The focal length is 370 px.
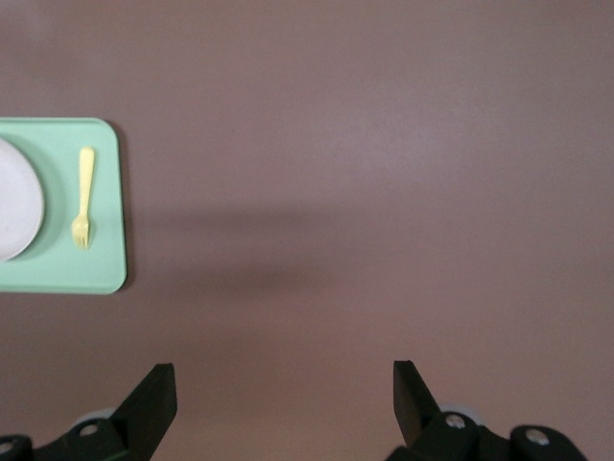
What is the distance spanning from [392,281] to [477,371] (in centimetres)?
19.7

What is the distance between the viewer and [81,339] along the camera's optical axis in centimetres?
60.7

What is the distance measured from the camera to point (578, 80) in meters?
0.494

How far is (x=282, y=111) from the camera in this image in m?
0.526

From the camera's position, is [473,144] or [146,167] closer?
[473,144]

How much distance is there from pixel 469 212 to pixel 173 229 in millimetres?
440

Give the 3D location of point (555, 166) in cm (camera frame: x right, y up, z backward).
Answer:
(34.5, 9.1, -51.5)

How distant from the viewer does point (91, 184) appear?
557 mm

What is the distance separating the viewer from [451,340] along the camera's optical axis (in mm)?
568

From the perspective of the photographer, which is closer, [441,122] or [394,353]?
[441,122]

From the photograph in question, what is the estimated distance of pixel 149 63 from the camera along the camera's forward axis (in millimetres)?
526

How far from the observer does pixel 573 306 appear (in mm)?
547

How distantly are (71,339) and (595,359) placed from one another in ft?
2.721

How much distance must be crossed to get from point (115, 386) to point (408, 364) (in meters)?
0.634

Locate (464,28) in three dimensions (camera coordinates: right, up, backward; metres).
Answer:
(0.208, 0.272, -0.492)

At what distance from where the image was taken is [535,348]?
1.841ft

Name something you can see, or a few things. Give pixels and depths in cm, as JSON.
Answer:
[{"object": "fork", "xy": [83, 196], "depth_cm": 55.8}]
